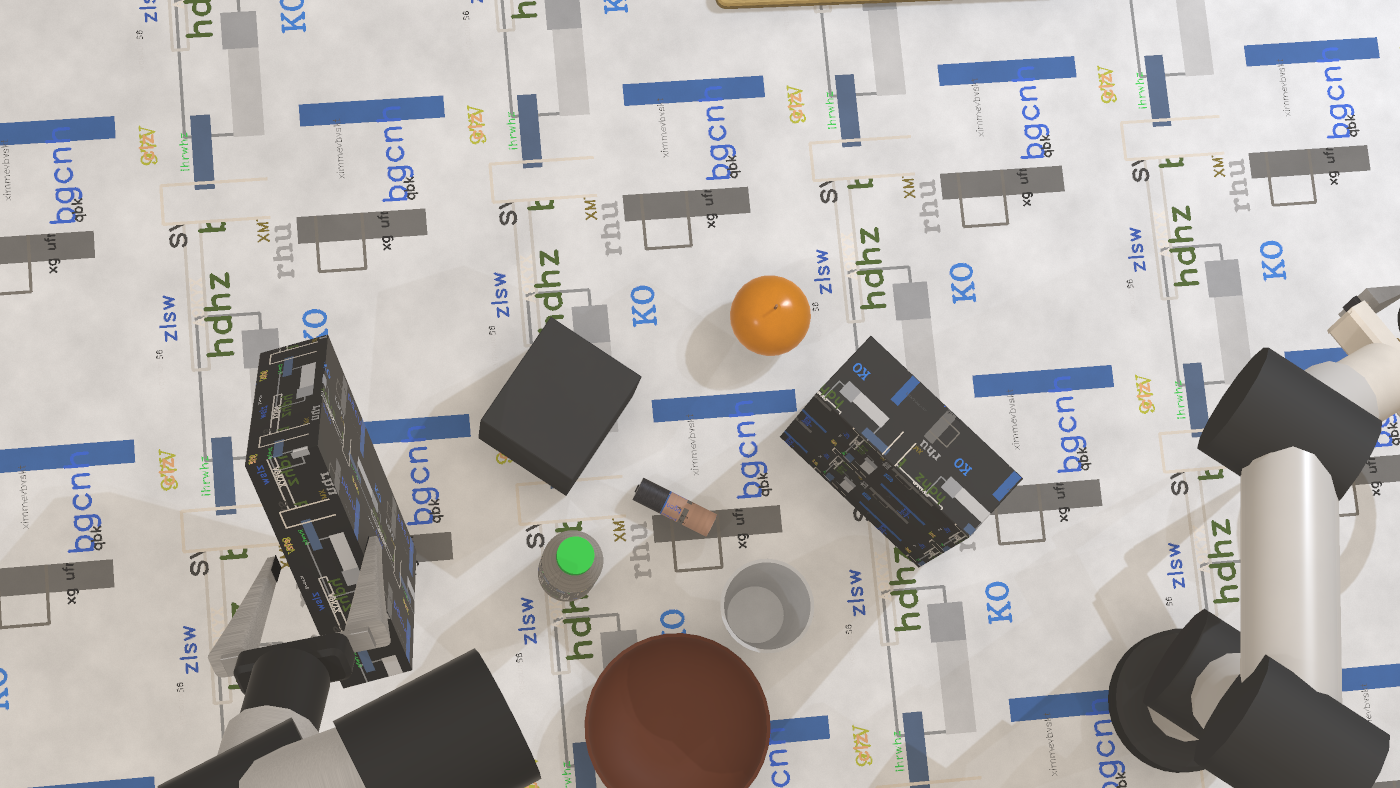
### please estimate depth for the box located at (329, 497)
Roughly 2.00 m

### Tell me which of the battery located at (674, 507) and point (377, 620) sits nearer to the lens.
Point (377, 620)

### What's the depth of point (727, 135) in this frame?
Roughly 2.34 m

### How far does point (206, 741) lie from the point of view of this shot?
Roughly 2.20 m

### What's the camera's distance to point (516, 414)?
Roughly 2.18 m

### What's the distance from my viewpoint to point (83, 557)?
Roughly 2.22 m

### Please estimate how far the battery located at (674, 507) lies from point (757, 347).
Roughly 0.15 m

